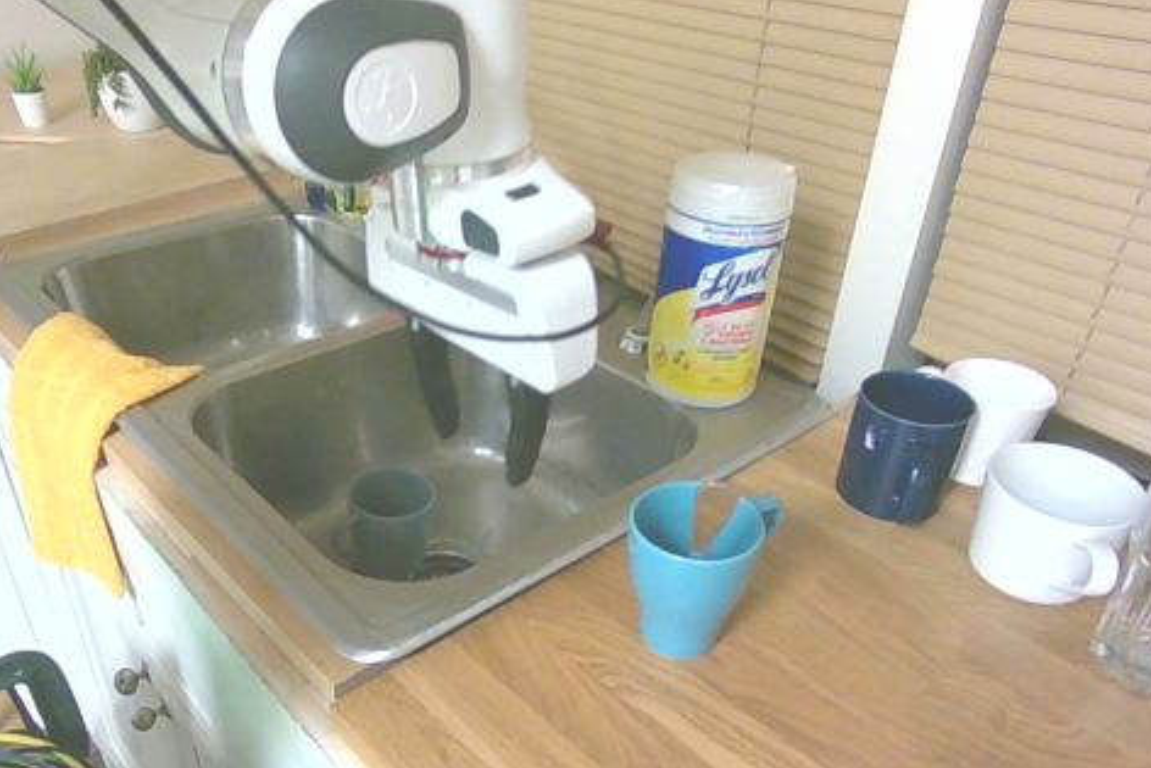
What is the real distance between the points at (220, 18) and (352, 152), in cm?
9.7
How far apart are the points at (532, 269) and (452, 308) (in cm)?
9.3
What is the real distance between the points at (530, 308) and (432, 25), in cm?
15.1
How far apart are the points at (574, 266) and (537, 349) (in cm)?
5.0
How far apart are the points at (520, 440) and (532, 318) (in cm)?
11.3
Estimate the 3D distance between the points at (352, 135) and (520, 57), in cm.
12.4
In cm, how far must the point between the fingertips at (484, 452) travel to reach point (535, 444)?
5.9
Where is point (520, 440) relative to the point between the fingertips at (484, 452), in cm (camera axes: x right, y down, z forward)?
2.3, -0.5, -6.3
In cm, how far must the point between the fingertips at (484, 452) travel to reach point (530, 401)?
9.1
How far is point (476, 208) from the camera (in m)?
0.525
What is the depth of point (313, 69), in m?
0.434
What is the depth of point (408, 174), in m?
0.542
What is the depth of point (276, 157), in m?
0.477
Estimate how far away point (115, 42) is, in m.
0.489
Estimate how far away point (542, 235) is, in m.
0.519
